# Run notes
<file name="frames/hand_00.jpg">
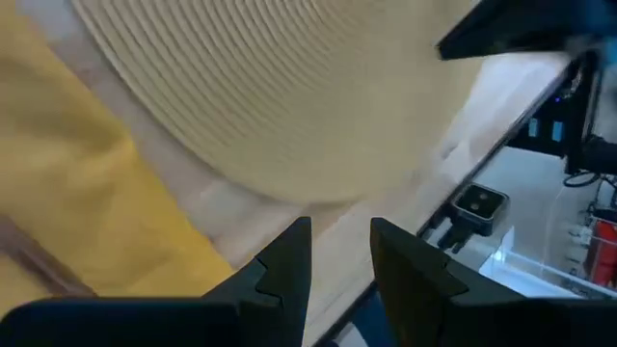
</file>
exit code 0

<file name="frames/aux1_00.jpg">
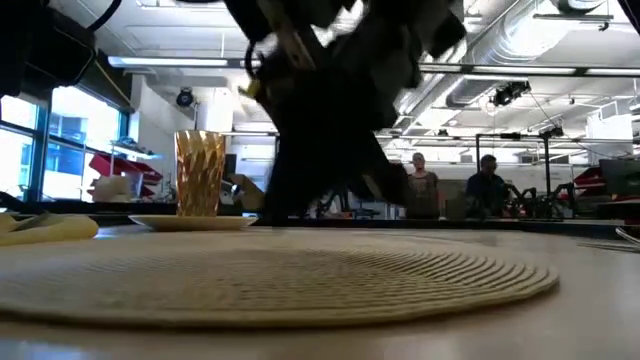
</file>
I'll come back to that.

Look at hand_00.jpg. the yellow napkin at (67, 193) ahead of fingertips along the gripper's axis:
1.0 inches.
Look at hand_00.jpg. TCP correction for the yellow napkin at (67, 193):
Left by 4.6 inches, up by 0.1 inches.
